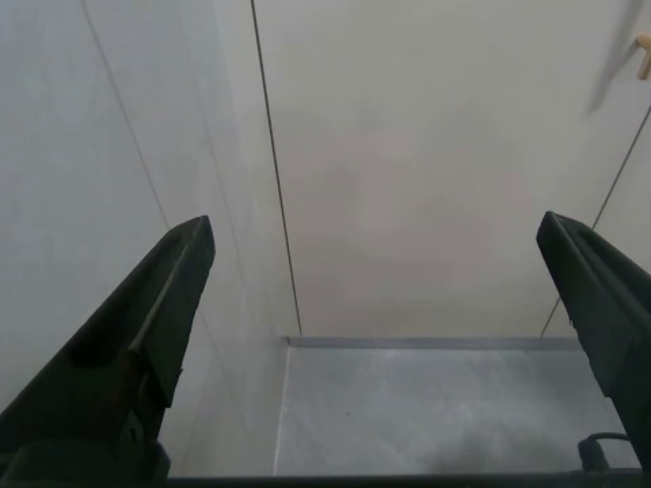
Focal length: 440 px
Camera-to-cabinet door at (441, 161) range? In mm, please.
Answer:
approx. 490 mm
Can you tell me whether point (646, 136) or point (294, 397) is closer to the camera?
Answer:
point (646, 136)
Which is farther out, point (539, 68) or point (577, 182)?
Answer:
point (577, 182)
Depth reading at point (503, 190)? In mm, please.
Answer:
approx. 514 mm
